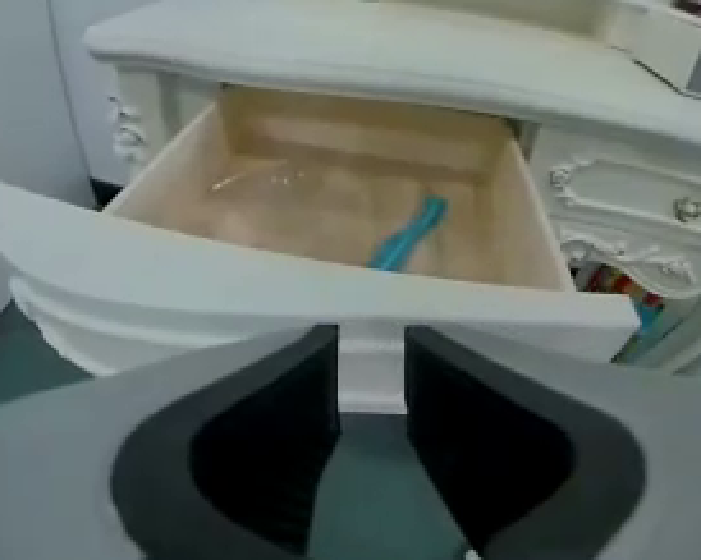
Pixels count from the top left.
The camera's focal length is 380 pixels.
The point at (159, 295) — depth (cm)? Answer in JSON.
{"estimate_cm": 18.6}
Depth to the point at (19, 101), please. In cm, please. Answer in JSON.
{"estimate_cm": 75.7}
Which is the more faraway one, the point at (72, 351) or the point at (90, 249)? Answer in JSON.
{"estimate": "point at (72, 351)"}
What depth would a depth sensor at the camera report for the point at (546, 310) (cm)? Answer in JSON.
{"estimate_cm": 19.0}
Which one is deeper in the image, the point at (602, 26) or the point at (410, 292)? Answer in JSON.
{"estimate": "point at (602, 26)"}
